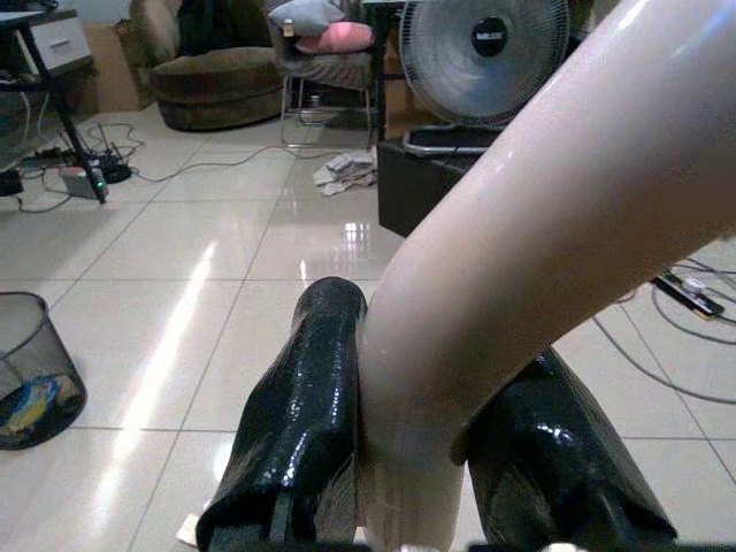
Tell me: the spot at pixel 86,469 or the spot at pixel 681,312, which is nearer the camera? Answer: the spot at pixel 86,469
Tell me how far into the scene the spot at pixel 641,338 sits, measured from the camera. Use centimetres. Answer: 111.8 cm
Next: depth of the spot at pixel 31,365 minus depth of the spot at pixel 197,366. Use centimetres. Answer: -22.9 cm
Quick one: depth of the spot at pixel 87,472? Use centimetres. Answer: 90.3 cm
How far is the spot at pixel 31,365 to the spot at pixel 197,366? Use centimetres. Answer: 32.8 cm
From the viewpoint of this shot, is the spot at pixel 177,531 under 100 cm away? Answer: yes
